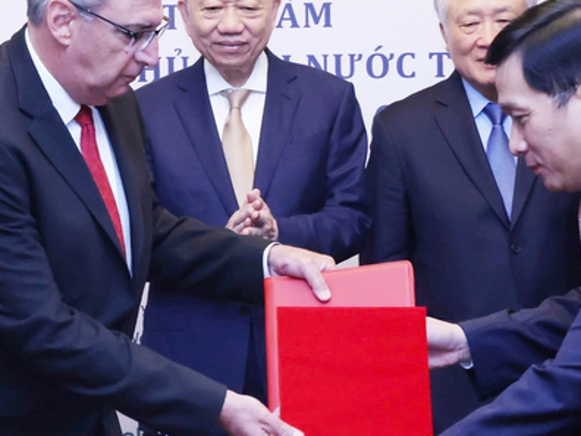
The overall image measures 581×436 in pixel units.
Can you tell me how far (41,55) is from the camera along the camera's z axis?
7.26 feet

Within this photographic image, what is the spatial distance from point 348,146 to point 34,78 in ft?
3.66

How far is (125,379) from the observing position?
2.20 metres

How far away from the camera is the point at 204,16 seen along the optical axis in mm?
3075

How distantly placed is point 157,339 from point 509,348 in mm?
900

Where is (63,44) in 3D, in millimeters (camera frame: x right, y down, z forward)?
(-406, -310, 2172)

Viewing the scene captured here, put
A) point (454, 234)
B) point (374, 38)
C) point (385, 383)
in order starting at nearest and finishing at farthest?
point (385, 383) → point (454, 234) → point (374, 38)

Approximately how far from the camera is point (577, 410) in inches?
78.9

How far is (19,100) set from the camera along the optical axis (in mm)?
2156

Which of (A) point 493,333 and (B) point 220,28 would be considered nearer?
(A) point 493,333

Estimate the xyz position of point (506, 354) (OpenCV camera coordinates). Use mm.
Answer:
(453, 286, 2529)

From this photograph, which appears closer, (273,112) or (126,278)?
(126,278)

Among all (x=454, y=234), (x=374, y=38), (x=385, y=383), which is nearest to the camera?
(x=385, y=383)

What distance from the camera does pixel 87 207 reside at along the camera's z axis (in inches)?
85.2

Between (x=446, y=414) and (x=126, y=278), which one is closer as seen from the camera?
(x=126, y=278)

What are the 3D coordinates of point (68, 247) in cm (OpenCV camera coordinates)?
(-40, 5, 217)

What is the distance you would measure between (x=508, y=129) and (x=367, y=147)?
560 millimetres

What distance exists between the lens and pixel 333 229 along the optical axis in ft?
9.67

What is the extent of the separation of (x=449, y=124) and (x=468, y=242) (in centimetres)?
31

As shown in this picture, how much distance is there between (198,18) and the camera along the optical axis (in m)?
3.08

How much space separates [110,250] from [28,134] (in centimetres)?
26

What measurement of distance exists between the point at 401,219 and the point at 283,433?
930mm

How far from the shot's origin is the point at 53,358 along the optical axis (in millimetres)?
2133
